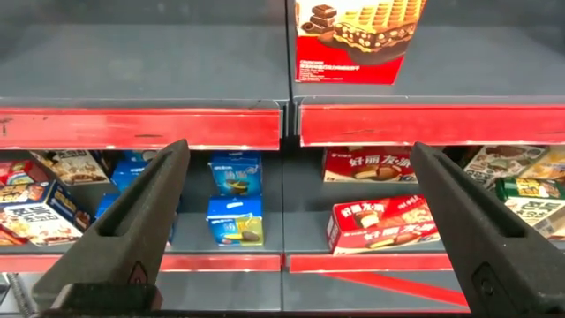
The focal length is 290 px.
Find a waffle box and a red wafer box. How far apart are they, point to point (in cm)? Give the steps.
Waffle box: pixel (354, 32), depth ≈ 23.0 cm
Red wafer box: pixel (373, 224), depth ≈ 50.8 cm
Offset in the image plane ≈ 24.3 cm
Depth offset = 50.8 - 23.0 = 27.8 cm
Total distance = √(offset in the image plane² + depth offset²) = √(24.3² + 27.8²) = 36.9 cm
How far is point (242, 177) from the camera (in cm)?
58.7
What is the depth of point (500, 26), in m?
0.332
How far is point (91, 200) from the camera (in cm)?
63.3
